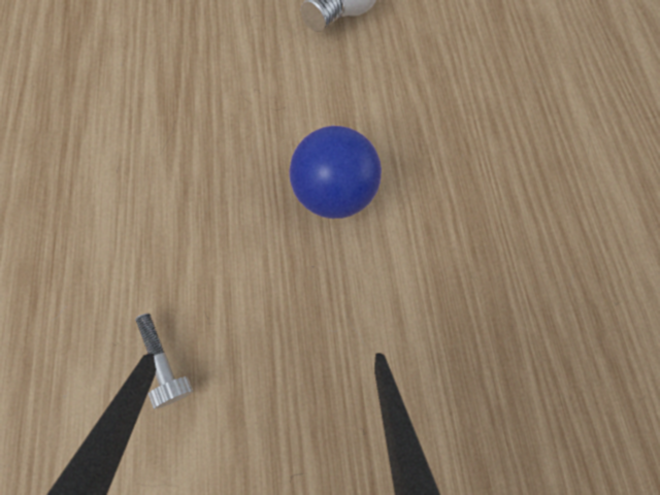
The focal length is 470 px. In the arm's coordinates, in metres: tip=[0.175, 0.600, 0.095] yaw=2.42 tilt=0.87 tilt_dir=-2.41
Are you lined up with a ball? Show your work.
Ball: at (335, 172)
Spot straight below the gripper: (258, 379)
Error right in the picture ~ 0.024 m
Error up in the picture ~ 0.074 m
Picture right, in the arm's axes = (cos(yaw), sin(yaw)) = (cos(2.42), sin(2.42)) = (-0.751, 0.661)
Picture up, in the arm's axes = (-sin(yaw), cos(yaw)) = (-0.661, -0.751)
Move = error right * picture right + error up * picture up = 0.024 * (-0.751, 0.661) + 0.074 * (-0.661, -0.751) = (-0.067, -0.040) m
Goal = tip + move = (0.175, 0.600) + (-0.067, -0.040) = (0.108, 0.560) m
Length of the move = sqrt((-0.067)**2 + (-0.040)**2) = 0.078 m
Lined up (within 0.02 m)? 0.078 >= 0.02, so no
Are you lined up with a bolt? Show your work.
Bolt: at (164, 374)
Spot straight below the gripper: (258, 379)
Error right in the picture ~ -0.035 m
Error up in the picture ~ 0.000 m
Picture right, in the arm's axes = (cos(yaw), sin(yaw)) = (cos(2.42), sin(2.42)) = (-0.751, 0.661)
Picture up, in the arm's axes = (-sin(yaw), cos(yaw)) = (-0.661, -0.751)
Move = error right * picture right + error up * picture up = -0.035 * (-0.751, 0.661) + 0.000 * (-0.661, -0.751) = (0.026, -0.023) m
Goal = tip + move = (0.175, 0.600) + (0.026, -0.023) = (0.201, 0.577) m
Length of the move = sqrt(0.026**2 + (-0.023)**2) = 0.035 m
Lined up (within 0.02 m)? 0.035 >= 0.02, so no
